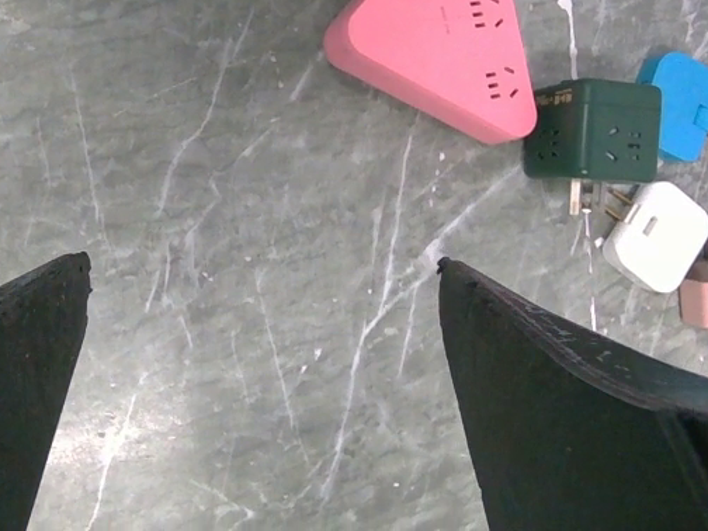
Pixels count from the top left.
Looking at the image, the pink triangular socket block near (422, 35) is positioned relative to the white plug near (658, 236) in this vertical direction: up.
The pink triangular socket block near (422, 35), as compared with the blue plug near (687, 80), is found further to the left in the image.
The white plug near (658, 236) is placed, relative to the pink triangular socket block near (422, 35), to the right in this shot.
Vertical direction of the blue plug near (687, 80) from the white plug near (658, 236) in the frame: up
